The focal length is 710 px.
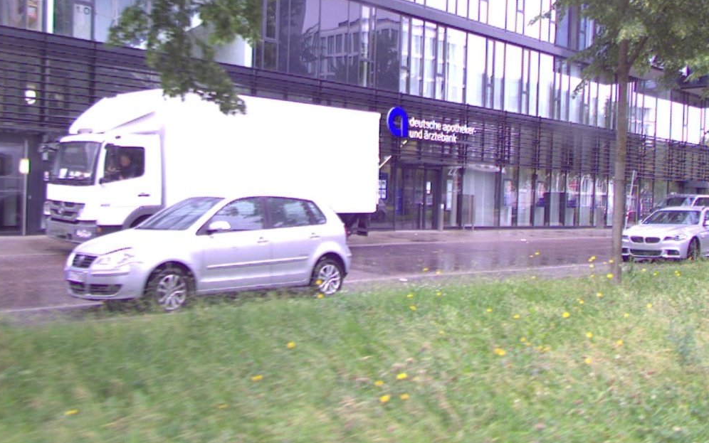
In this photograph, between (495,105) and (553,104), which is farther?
(553,104)

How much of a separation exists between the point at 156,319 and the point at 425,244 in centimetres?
1470

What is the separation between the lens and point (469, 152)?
98.5 ft

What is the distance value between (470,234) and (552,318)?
63.9 feet

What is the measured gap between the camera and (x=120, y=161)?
14.2 metres

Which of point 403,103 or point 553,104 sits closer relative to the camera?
point 403,103

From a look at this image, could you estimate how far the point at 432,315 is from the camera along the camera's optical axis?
7.67 m

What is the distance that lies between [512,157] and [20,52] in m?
21.1

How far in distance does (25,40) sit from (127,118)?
5697 millimetres

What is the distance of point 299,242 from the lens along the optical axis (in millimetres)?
9440

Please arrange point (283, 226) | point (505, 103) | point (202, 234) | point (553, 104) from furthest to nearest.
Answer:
point (553, 104) → point (505, 103) → point (283, 226) → point (202, 234)

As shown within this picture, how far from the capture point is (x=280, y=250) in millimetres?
9203

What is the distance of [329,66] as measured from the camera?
24.3 meters

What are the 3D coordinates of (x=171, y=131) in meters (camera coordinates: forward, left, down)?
(14.29, 3.74, -1.77)

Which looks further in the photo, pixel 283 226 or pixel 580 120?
pixel 580 120

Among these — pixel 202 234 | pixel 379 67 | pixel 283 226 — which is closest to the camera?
pixel 202 234

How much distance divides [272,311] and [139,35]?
9.62 ft

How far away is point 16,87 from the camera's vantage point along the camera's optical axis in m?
17.0

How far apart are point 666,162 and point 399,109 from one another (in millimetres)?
21439

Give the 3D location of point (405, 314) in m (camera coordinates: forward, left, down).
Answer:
(7.55, -0.54, 0.95)

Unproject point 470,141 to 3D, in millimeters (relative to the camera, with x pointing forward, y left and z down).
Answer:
(28397, -4658, -3102)

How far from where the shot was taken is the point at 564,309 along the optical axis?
296 inches

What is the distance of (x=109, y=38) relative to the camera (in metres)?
6.69
